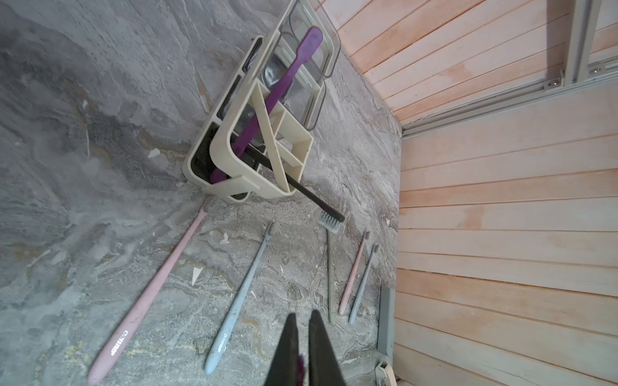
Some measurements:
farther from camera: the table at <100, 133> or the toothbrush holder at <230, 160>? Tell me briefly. The table, it's more distant.
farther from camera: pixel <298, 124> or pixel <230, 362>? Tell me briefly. Pixel <230, 362>, it's more distant.
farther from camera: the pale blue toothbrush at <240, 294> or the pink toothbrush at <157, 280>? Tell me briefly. The pale blue toothbrush, it's more distant.
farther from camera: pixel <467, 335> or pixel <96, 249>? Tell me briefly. Pixel <467, 335>, it's more distant.
